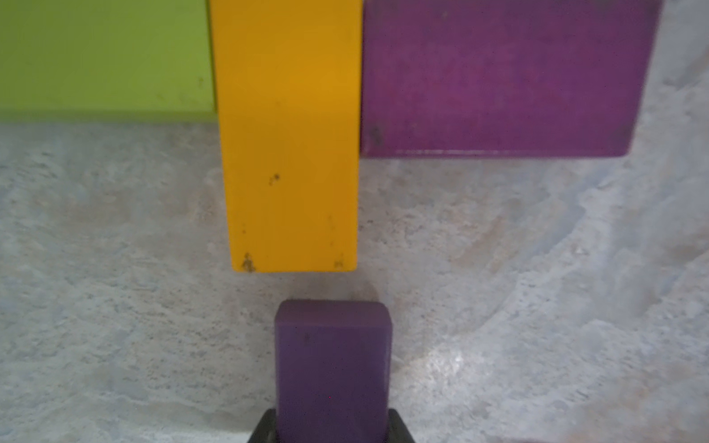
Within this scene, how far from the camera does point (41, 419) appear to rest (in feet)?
0.270

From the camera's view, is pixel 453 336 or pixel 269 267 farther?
pixel 453 336

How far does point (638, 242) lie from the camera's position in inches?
3.44

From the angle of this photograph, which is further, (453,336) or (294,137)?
(453,336)

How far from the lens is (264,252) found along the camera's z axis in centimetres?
6.6

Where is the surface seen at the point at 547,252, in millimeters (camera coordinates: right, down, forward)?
(53, 8, 86)

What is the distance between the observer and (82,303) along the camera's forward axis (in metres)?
0.078

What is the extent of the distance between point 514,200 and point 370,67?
0.049 m

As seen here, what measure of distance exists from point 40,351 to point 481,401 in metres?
0.134

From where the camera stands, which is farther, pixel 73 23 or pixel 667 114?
pixel 667 114

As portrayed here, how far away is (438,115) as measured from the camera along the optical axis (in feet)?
0.216

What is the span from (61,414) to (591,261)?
163 millimetres

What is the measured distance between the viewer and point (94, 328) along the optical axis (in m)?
0.079

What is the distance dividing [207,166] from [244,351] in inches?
1.96

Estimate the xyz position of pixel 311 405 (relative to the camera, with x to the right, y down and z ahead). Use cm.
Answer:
(-1.1, 4.4, 7.3)

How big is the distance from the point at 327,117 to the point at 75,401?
0.357 feet

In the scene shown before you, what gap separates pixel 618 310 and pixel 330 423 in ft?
0.289

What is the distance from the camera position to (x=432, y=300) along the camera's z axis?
8.6cm

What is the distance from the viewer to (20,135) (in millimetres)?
70

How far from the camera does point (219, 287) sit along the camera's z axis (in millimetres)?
80

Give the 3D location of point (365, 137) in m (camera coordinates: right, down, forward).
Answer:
(0.002, -0.016, 0.065)
